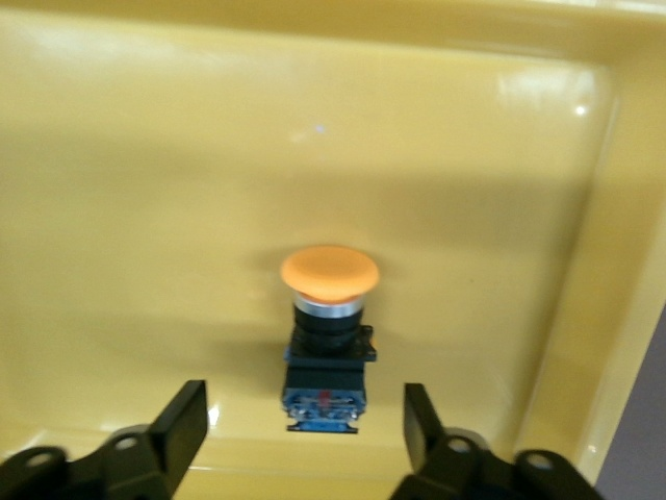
1. Please tell me the depth of the spot at x=126, y=313 as seen from the camera. [centimeters] A rough figure will do. Reply in plain English.
Measured from the camera, the spot at x=126, y=313 is 19 cm away.
2. Please tell me the depth of the spot at x=338, y=97 as seen from the camera. [centimeters] A rough figure will do. Reply in plain English.
Measured from the camera, the spot at x=338, y=97 is 16 cm away.
3. Please tell me the depth of the spot at x=24, y=335 as seen from the camera. [centimeters] A rough figure will do. Reply in plain English.
Measured from the camera, the spot at x=24, y=335 is 19 cm away.
4. Please tell me the depth of the spot at x=276, y=185 as seen from the camera. [centimeters] A rough figure will do. Reply in plain English.
Measured from the camera, the spot at x=276, y=185 is 17 cm away.
